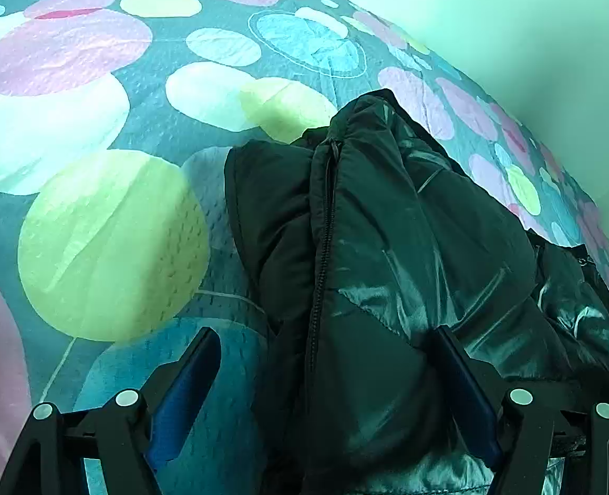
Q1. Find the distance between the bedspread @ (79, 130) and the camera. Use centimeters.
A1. 15.1 cm

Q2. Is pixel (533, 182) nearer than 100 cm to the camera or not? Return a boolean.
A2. True

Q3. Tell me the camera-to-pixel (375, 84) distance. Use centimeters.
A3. 36.2 cm

